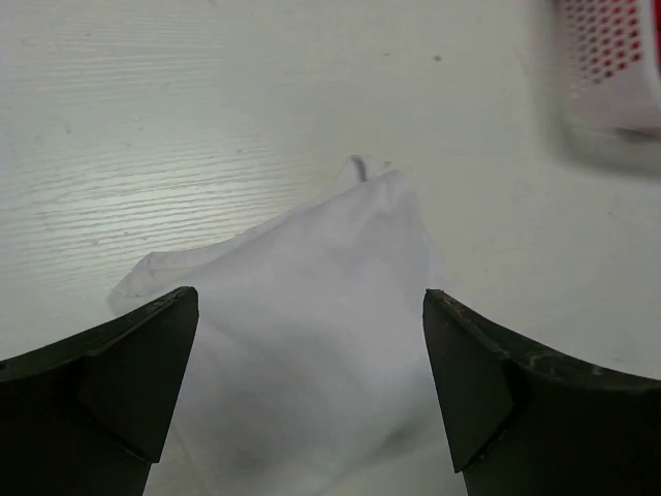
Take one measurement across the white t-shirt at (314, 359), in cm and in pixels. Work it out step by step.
Real size ~ 19.7 cm
Opposite edges: (252, 228), (363, 459)
Apparent size = sqrt((363 - 252)**2 + (459 - 228)**2) = 256 px
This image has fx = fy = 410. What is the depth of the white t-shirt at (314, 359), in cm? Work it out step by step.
Depth = focal length * real size / apparent size = 410 * 19.7 / 256 = 31.6 cm
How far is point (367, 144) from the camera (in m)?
0.336
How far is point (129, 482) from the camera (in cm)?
10.1
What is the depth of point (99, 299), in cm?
25.3
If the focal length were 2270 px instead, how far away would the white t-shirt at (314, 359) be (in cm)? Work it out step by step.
Depth = focal length * real size / apparent size = 2270 * 19.7 / 256 = 174.7 cm
